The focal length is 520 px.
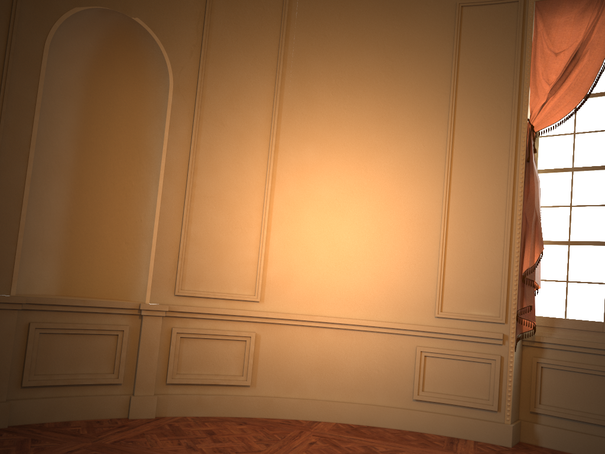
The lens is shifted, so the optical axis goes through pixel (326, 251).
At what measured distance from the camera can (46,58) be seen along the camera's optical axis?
3.77m

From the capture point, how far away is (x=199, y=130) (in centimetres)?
441

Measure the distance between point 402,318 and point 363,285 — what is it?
17.5 inches

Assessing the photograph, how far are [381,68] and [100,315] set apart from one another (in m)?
3.18

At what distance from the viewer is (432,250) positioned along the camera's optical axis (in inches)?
179

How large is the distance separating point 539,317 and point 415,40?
8.77 feet

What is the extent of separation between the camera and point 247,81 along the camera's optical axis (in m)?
4.57

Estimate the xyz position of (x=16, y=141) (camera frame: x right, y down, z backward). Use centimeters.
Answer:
(-216, -76, -364)

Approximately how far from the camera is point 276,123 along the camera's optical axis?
15.1ft

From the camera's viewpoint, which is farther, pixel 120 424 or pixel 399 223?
pixel 399 223

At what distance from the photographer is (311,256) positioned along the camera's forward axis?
4.60 m

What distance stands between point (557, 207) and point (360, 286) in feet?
5.90

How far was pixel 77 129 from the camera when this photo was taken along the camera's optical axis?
170 inches

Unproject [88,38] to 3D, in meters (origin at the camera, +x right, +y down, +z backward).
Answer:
(-1.93, -1.72, -4.25)

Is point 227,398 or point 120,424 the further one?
point 227,398

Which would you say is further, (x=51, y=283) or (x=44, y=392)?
(x=51, y=283)

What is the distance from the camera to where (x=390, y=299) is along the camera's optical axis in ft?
15.0

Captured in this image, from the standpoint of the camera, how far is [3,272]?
3.59 metres

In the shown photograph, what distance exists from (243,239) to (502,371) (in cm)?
241

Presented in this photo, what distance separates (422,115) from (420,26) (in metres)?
0.83

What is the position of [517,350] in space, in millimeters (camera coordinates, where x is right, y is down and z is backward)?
(1572, 821, -4322)
